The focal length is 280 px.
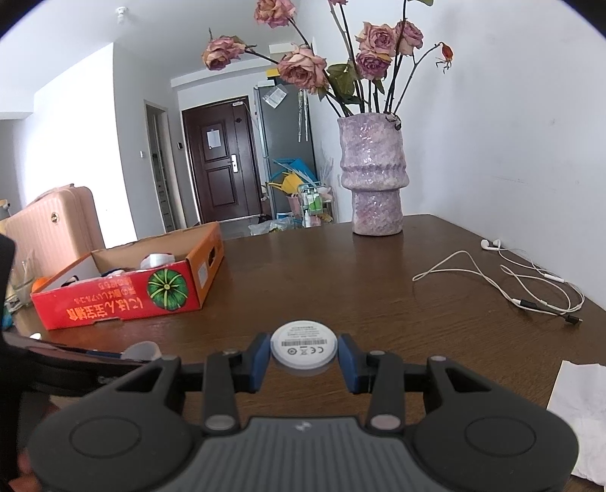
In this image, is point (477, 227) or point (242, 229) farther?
point (242, 229)

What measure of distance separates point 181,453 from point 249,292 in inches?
13.99

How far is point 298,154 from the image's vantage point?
296.1 centimetres

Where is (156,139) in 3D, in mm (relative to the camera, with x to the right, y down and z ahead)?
(-2147, -1955, 3364)

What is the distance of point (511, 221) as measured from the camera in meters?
0.399

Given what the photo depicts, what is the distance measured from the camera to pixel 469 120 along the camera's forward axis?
438 millimetres

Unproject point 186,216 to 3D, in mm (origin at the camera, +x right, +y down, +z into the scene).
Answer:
(-1926, -938, 4284)

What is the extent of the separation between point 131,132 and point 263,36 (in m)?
2.128

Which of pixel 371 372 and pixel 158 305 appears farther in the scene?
pixel 158 305

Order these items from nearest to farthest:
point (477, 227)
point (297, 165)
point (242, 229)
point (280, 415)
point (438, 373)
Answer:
point (438, 373), point (280, 415), point (477, 227), point (297, 165), point (242, 229)

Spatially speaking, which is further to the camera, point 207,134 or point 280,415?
point 207,134

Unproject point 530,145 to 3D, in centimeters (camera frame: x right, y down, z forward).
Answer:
(35.9, -20.3, 30.2)

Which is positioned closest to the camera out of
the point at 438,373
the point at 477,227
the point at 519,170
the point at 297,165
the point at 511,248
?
the point at 438,373

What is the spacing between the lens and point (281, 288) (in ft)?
1.286

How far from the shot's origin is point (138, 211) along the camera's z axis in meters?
2.726

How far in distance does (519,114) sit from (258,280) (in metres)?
0.517

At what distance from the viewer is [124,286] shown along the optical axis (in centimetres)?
32.9

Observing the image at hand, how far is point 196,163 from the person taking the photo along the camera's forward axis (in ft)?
14.632

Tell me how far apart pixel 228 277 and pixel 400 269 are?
0.273 metres

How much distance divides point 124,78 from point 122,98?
28.5 cm

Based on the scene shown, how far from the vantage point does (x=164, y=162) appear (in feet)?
12.105

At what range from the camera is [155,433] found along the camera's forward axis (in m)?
0.047

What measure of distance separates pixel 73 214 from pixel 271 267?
0.527 m
